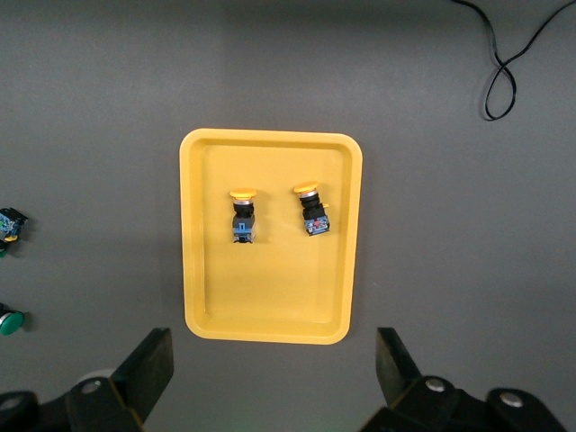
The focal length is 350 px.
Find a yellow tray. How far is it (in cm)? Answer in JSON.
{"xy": [271, 288], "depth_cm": 57.8}
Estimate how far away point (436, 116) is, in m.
0.511
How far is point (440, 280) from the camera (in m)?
0.565
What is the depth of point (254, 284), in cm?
57.7
